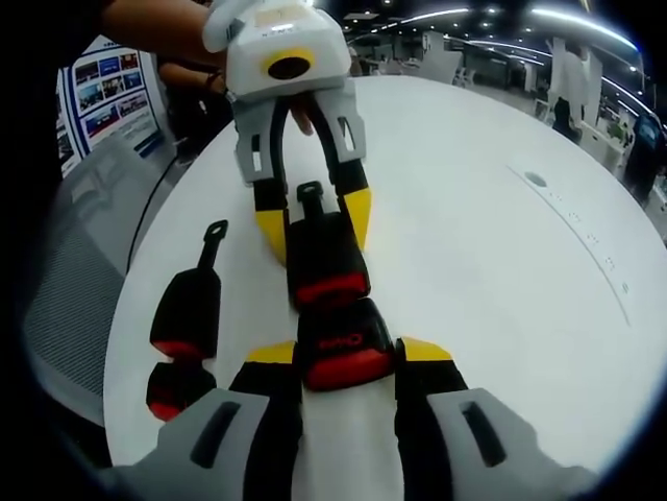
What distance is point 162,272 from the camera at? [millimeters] approximately 194 millimeters
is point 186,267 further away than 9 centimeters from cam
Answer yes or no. yes
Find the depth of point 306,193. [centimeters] approximately 23.5 centimeters
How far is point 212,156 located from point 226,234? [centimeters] approximately 35.4 centimeters
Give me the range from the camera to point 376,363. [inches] approximately 3.9 inches
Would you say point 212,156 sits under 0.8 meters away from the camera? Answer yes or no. yes
